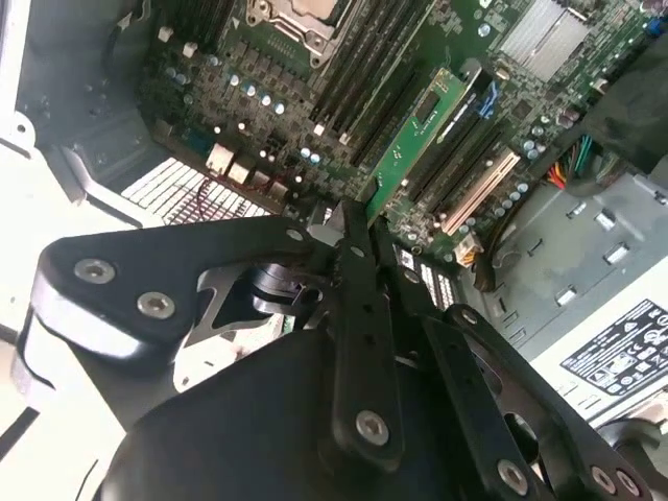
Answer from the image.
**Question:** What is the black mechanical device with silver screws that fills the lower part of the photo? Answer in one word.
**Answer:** Gripper

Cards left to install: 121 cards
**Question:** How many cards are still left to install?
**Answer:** 121 cards

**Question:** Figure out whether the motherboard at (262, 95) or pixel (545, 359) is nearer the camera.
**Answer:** pixel (545, 359)

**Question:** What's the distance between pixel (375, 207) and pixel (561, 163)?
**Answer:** 228 mm

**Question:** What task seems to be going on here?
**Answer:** The gripper seems to be inserting a green circuit card into a computer or removing it.

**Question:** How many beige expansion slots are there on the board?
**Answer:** There is one beige expansion slot.

